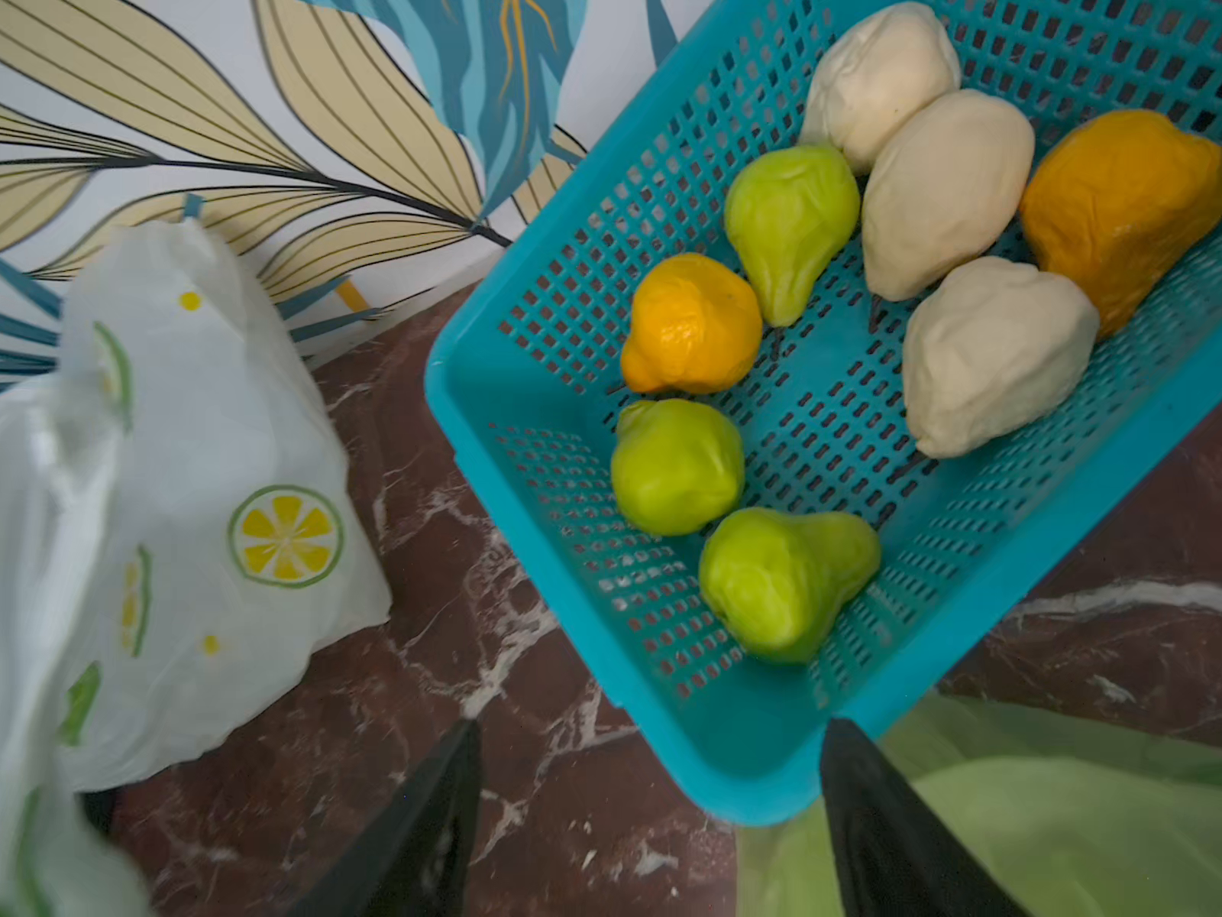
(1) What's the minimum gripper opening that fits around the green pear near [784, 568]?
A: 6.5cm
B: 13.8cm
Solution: A: 6.5cm
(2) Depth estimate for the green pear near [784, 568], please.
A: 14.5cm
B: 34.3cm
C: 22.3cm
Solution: C: 22.3cm
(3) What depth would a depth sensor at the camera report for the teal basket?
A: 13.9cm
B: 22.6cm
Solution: B: 22.6cm
